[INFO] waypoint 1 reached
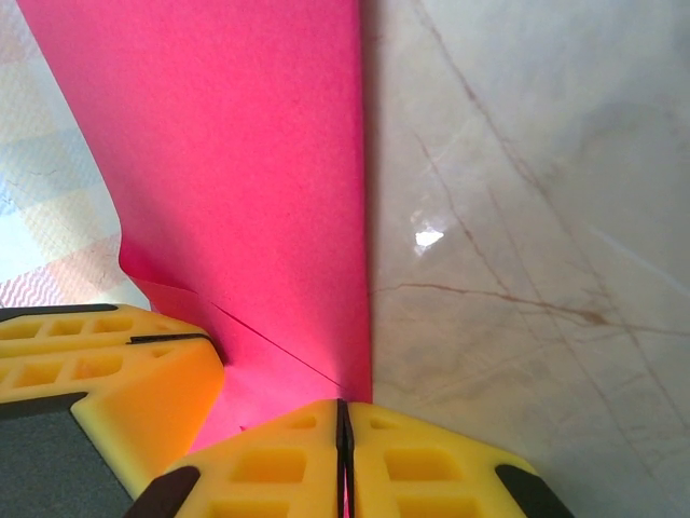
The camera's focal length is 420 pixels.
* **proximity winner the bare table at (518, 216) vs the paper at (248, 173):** the bare table
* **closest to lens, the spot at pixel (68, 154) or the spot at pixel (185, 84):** the spot at pixel (185, 84)
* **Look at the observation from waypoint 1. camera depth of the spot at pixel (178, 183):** 3.7 inches
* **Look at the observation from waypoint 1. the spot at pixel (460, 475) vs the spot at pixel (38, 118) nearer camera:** the spot at pixel (460, 475)
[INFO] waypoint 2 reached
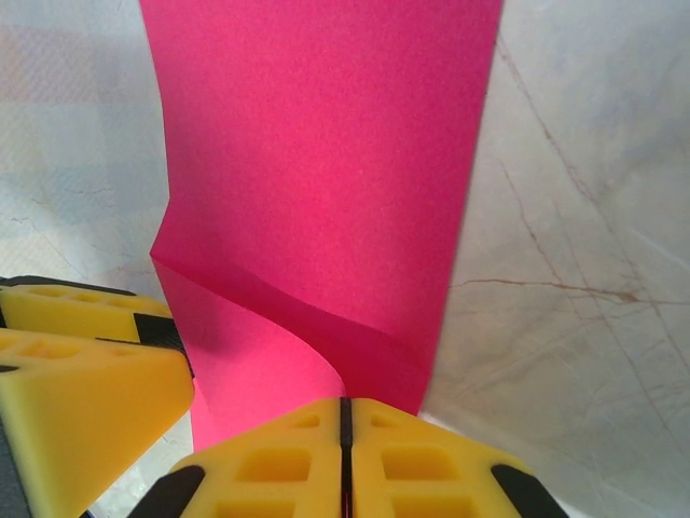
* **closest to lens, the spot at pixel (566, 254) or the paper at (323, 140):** the spot at pixel (566, 254)
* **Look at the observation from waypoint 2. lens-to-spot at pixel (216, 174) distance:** 4.6 inches
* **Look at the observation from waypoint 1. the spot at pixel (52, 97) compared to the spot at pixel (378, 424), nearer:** the spot at pixel (378, 424)
